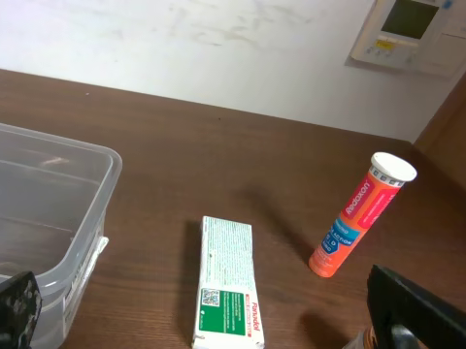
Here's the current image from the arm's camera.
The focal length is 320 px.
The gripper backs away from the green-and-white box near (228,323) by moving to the left.
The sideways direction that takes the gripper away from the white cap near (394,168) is left.
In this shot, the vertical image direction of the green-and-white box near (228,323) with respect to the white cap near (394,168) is down.
